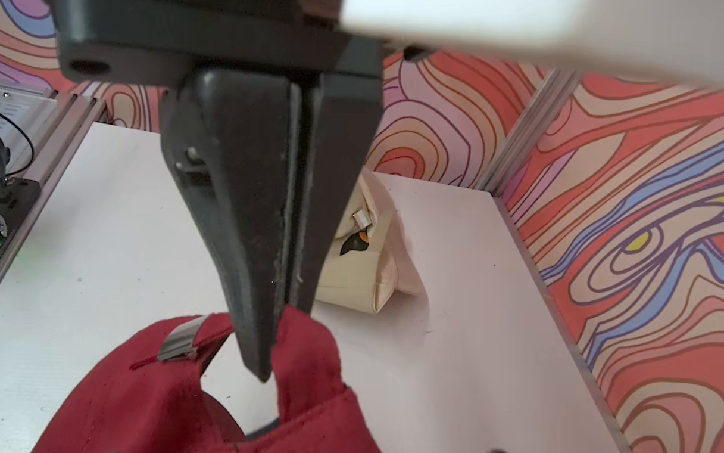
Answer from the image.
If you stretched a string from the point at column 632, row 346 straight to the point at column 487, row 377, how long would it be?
Best guess: 20.0 centimeters.

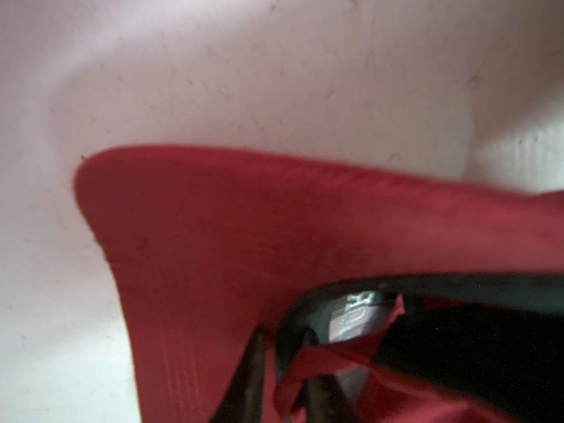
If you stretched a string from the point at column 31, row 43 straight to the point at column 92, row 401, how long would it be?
Best guess: 15.9 centimeters.

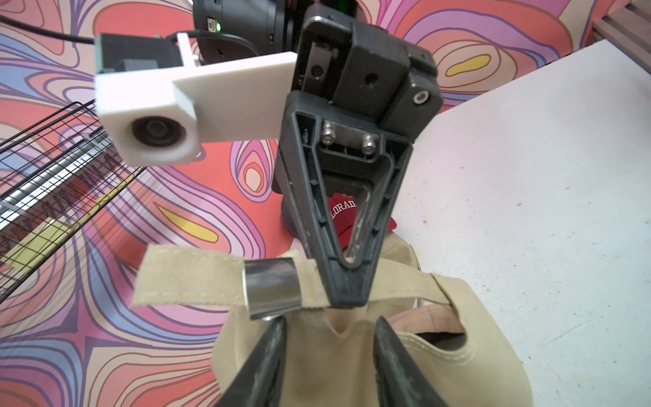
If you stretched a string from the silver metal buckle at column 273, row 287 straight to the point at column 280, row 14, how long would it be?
Best guess: 17.0 centimeters.

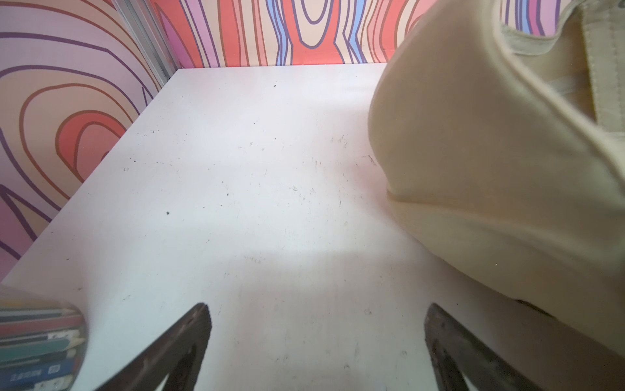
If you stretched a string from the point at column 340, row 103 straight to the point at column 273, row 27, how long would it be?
Best guess: 18.4 centimeters.

